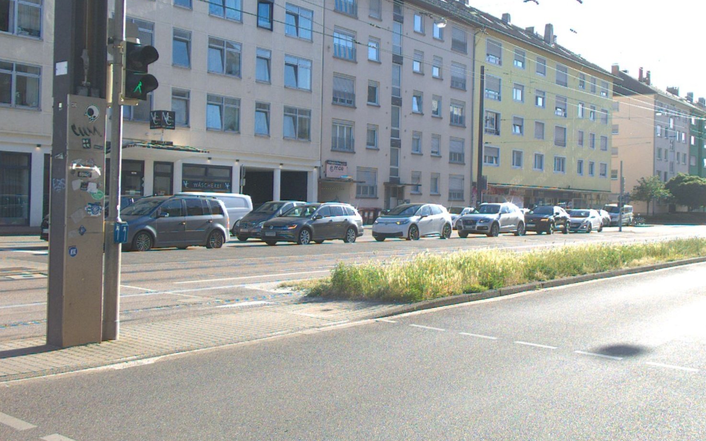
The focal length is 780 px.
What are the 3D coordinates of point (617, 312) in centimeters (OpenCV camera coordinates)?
(370, 122, 1092)

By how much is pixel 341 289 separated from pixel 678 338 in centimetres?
464

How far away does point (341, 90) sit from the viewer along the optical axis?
48.8 m

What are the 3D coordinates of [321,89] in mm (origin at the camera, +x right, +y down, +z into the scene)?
(-1898, -7472, 46366)

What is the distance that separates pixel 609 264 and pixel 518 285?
472 cm

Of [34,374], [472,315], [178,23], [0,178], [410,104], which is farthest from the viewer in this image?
[410,104]

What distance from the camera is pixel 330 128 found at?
4780 centimetres

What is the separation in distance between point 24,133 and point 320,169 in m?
19.2

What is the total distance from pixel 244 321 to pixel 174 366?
2.56 meters

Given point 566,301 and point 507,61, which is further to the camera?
point 507,61

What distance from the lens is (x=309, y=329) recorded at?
28.4 feet

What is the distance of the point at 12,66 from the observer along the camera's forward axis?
3295cm

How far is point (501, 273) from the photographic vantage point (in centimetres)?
1332

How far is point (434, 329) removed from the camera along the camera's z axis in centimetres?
896

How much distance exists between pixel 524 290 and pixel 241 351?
22.4 ft

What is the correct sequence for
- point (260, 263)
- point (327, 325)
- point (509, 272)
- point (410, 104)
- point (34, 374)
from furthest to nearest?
point (410, 104) → point (260, 263) → point (509, 272) → point (327, 325) → point (34, 374)

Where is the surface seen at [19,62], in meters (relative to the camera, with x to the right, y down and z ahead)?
(-13.58, -6.12, 31.26)

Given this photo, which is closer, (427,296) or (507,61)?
(427,296)

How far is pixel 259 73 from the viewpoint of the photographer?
4278 cm

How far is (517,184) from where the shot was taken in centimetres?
6807

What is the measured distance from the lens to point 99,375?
629 cm

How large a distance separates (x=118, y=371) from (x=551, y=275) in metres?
9.81

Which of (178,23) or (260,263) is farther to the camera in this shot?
(178,23)
